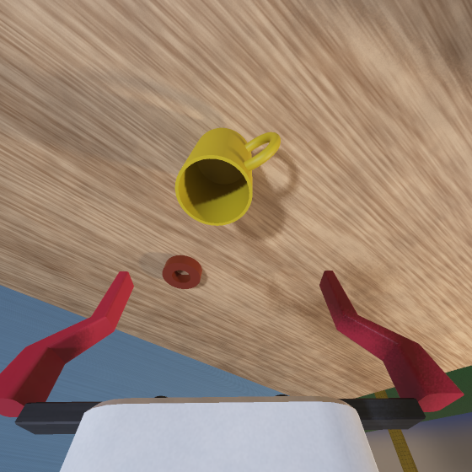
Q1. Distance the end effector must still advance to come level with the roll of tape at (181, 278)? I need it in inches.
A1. About 7.6 inches

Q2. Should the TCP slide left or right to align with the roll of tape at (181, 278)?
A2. Left

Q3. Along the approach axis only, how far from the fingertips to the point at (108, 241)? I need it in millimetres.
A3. About 210 millimetres

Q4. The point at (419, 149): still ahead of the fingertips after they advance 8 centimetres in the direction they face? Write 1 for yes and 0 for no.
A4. 1

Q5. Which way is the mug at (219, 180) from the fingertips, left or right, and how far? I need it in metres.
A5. Left by 0.014 metres

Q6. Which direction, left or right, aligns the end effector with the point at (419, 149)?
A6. Right

